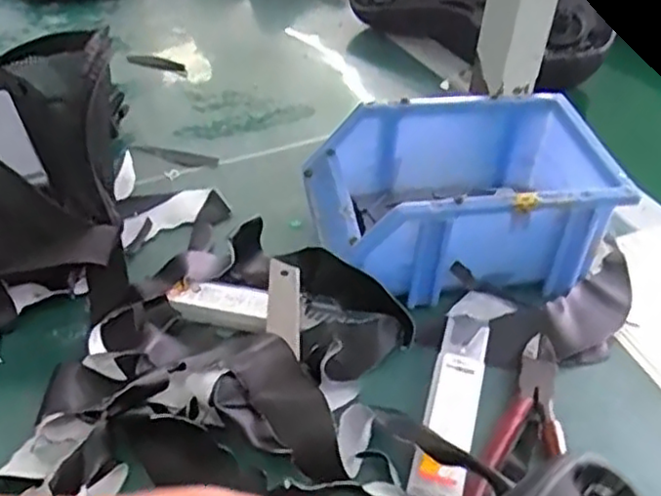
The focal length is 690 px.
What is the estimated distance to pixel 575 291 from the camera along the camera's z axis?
43.2 centimetres

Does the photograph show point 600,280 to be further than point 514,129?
No

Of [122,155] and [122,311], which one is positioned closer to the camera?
[122,311]

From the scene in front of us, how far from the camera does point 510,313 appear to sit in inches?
16.14

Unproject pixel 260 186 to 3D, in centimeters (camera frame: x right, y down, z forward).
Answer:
(-5.2, -4.6, 51.6)

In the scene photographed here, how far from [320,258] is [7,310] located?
0.18 m

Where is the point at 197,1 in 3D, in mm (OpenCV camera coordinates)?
(-177, -328, 924)

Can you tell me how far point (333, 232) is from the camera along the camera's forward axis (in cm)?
41.8

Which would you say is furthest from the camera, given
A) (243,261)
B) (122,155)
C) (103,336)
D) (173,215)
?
(122,155)

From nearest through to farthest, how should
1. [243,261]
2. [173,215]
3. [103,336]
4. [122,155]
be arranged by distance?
[103,336] < [243,261] < [173,215] < [122,155]

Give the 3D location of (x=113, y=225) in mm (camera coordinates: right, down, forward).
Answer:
(-126, -13, 404)

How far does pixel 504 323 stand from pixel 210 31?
715mm

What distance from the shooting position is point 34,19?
2.469ft

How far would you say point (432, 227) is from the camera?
15.16 inches

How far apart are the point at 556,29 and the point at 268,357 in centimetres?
45.6

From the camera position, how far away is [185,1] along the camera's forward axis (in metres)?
0.91

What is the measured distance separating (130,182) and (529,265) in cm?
29.0

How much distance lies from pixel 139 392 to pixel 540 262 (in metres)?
0.25

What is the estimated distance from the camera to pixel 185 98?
608 millimetres

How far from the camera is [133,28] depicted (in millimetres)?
784

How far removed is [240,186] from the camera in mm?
516

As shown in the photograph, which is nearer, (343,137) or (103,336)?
(103,336)

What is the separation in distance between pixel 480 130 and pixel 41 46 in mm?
388
